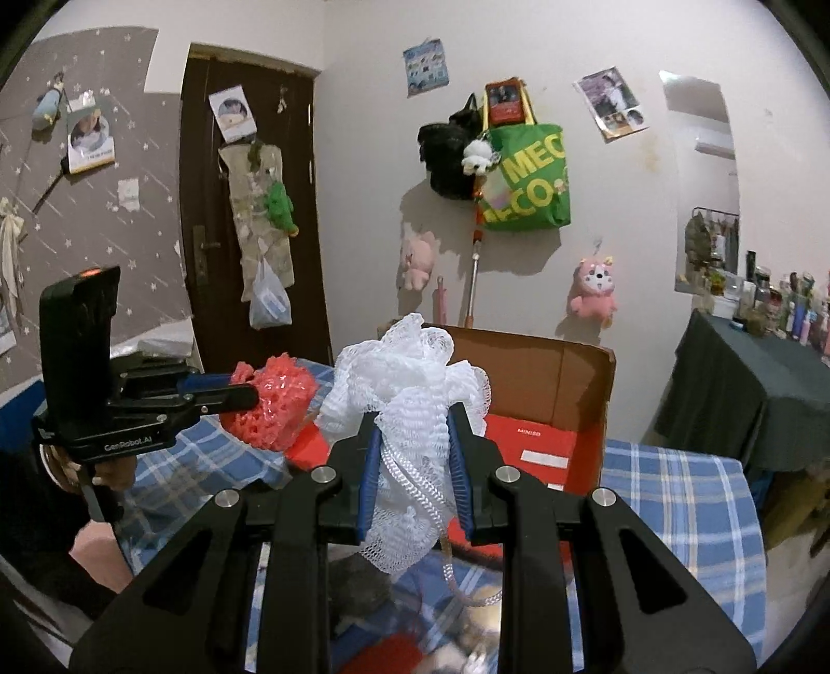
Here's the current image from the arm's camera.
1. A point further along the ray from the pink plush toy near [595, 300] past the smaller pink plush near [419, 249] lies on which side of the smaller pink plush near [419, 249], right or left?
left
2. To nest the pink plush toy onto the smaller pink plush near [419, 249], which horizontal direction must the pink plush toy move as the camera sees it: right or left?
left
